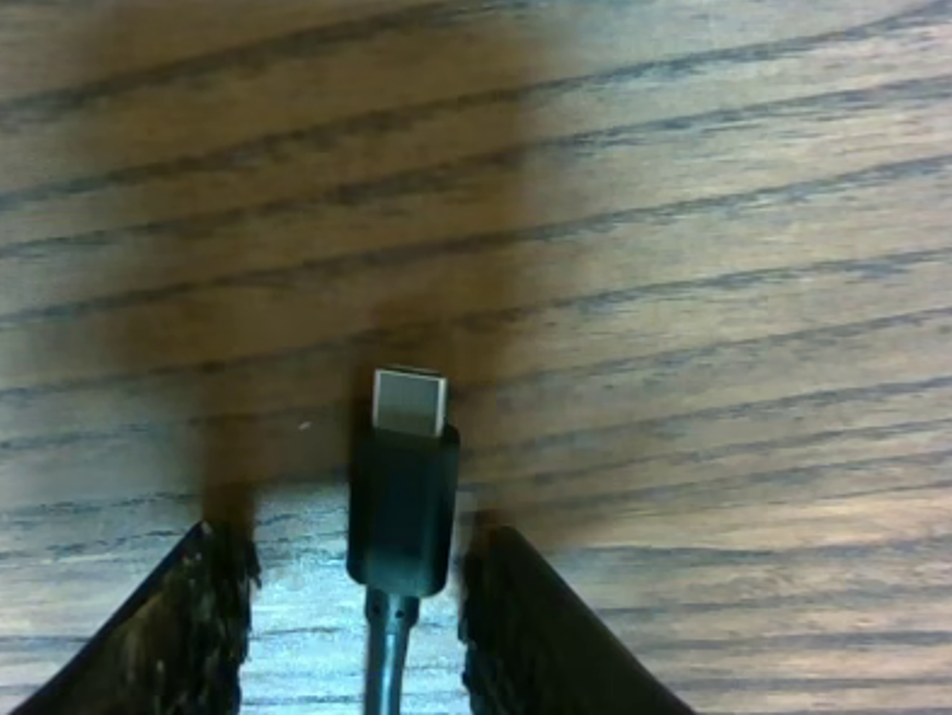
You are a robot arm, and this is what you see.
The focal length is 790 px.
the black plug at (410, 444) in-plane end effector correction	0 cm right, 2 cm up
